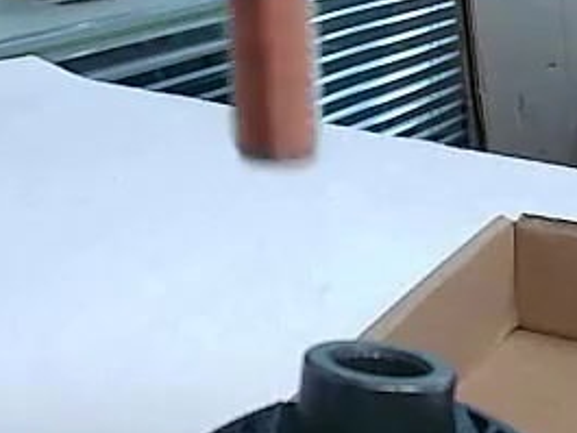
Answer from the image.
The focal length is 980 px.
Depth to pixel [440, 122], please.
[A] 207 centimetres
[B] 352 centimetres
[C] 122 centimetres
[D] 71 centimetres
C

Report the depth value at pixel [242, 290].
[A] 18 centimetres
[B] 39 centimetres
B

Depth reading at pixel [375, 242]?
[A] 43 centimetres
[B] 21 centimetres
A

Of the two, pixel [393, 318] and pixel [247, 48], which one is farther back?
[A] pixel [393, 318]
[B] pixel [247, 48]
A

